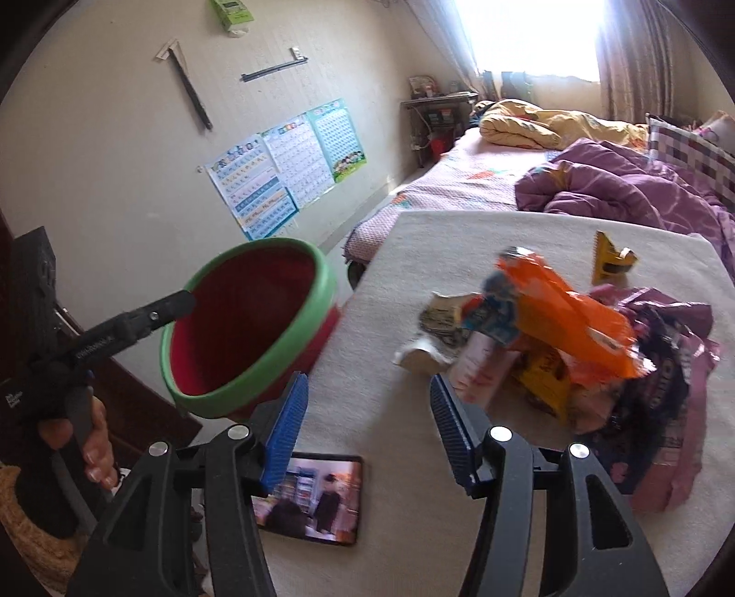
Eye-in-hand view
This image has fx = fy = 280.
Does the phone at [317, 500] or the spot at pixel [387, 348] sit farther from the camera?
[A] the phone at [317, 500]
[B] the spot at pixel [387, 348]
B
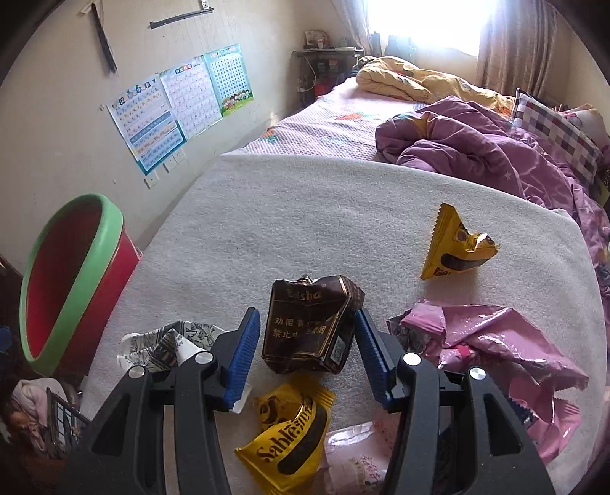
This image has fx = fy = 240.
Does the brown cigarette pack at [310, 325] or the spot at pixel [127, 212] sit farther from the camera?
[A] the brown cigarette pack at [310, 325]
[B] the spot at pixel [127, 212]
B
